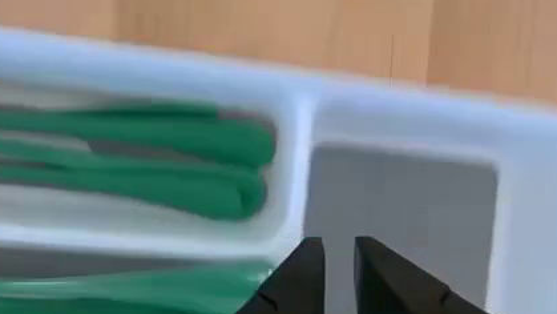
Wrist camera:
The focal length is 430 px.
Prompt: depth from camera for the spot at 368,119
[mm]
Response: ~179 millimeters

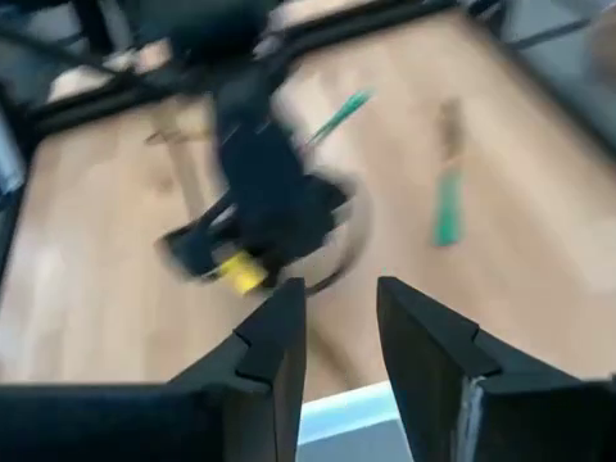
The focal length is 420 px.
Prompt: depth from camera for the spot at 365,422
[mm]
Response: ~343 millimeters

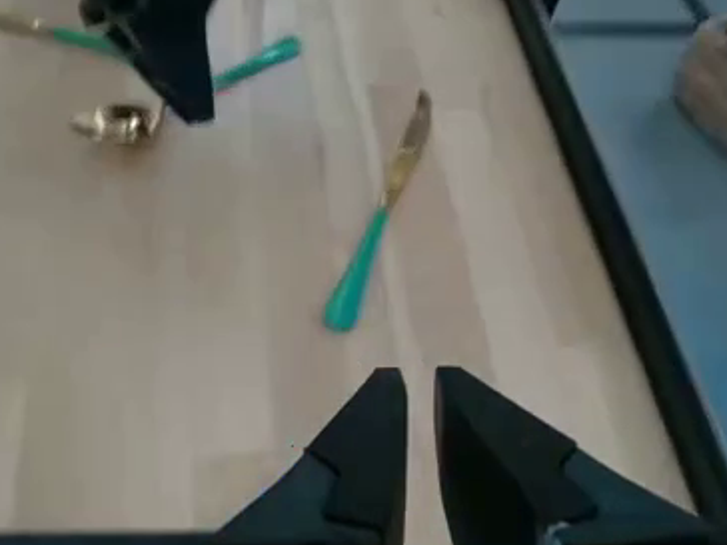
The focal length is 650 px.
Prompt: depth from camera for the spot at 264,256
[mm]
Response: ~438 millimeters

